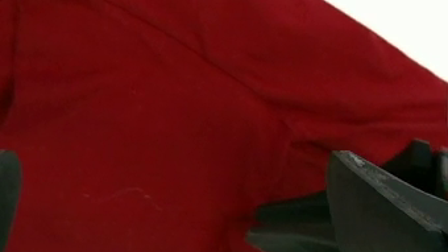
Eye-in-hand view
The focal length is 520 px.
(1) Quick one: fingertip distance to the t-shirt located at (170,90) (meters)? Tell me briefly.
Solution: The t-shirt located at (170,90) is located 0.208 meters from the end effector's fingertips.
